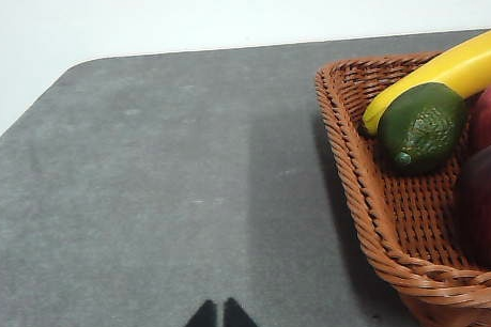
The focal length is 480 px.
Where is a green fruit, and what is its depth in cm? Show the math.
Pixel: (423, 122)
Edge pixels: (385, 150), (464, 103)
Span in pixels = sqrt((464 - 385)**2 + (150 - 103)**2) = 92 px
True span ~ 6.5 cm
Distance = focal length * true span / span in pixels = 480 * 6.5 / 92 = 33.9 cm
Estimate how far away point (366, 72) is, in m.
0.433
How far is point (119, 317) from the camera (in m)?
0.282
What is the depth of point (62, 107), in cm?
57.9
